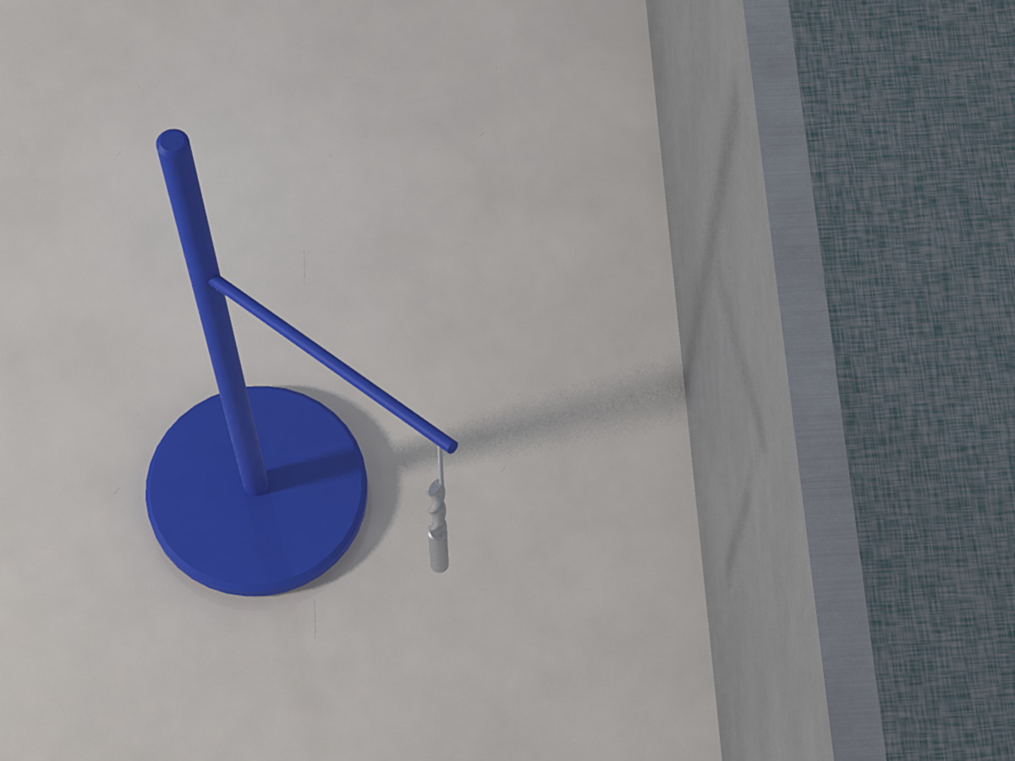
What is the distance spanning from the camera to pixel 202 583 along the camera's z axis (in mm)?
1326

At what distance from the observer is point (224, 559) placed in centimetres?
132.2

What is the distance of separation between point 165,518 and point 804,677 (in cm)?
47.7

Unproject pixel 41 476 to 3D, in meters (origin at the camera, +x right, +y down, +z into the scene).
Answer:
(-0.265, 0.055, 1.357)

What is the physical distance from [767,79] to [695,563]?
383 mm

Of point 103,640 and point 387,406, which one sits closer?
point 387,406

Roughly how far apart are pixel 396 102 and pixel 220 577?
325mm

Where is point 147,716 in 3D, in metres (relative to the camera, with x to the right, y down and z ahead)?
(-0.196, 0.183, 1.300)

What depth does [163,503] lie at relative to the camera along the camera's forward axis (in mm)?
1336

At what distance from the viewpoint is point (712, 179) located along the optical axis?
3.920 feet

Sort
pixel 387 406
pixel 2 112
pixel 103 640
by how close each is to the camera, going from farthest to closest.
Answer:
pixel 2 112
pixel 103 640
pixel 387 406

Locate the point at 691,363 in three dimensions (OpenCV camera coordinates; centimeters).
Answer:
(10.3, -1.0, 133.8)

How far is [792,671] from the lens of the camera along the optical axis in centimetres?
100.9

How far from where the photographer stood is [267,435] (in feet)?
4.438

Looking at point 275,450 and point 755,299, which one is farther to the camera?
point 275,450

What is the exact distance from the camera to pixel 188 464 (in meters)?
1.345

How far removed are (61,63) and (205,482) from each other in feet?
0.989

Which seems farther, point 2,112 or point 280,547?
point 2,112

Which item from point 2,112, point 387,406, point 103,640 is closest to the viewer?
point 387,406

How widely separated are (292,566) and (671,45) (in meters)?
0.363

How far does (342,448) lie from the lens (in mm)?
1350

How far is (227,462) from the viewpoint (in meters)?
1.346

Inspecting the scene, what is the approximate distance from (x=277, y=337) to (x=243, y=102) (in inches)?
6.34
